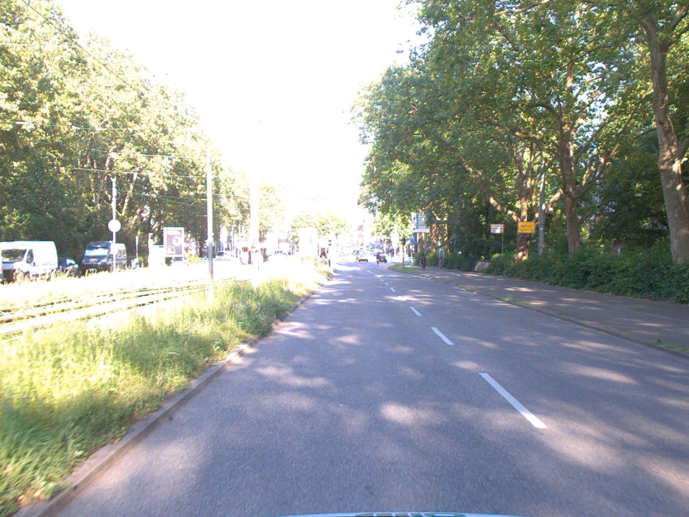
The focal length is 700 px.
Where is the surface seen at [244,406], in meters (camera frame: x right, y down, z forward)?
(-0.98, 1.39, 6.90)

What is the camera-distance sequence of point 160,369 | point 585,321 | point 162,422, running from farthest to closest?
point 585,321, point 160,369, point 162,422

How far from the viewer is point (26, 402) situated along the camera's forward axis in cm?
507

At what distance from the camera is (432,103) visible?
2926 centimetres

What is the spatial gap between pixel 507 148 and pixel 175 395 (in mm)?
40365

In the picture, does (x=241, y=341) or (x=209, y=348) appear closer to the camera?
(x=209, y=348)

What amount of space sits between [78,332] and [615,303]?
696 inches

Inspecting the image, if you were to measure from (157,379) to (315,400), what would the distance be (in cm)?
162

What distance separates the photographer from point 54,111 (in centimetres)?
3936

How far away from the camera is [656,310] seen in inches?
700

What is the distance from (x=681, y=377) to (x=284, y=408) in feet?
17.7

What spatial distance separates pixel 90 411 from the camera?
213 inches

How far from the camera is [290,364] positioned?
9.64m

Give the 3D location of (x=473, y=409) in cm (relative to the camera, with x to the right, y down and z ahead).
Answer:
(129, 144, 692)

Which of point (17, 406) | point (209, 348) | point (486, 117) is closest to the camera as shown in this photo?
point (17, 406)

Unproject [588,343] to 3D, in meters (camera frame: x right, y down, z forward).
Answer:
(4.47, 1.48, 12.58)

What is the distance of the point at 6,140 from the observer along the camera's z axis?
33.1m

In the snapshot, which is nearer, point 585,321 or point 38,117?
point 585,321

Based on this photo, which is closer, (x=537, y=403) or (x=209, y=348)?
(x=537, y=403)

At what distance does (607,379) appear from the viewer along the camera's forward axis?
28.6 ft

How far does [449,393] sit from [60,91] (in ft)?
125

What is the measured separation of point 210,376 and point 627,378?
527cm

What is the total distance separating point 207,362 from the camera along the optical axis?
28.5 feet
